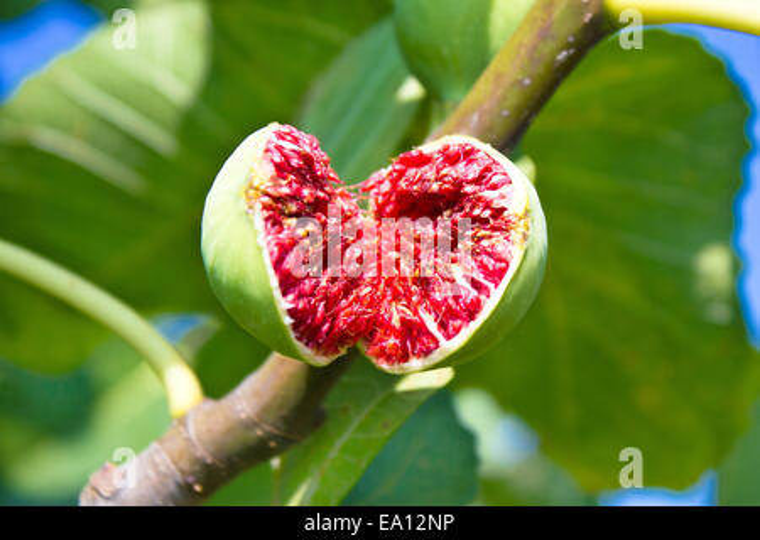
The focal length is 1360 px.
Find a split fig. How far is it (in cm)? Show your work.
Pixel: (374, 252)
Edges: (201, 242), (542, 262)
Size in pixels = √((542 − 201)² + (262 − 242)²) = 342 px
Physical size ≈ 6.3 cm
Distance from the camera = focal length × physical size ÷ size in pixels = 1360 × 6.3 ÷ 342 = 25.1 cm
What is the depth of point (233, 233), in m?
0.233
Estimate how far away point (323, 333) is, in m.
0.246
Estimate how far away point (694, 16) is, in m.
0.235
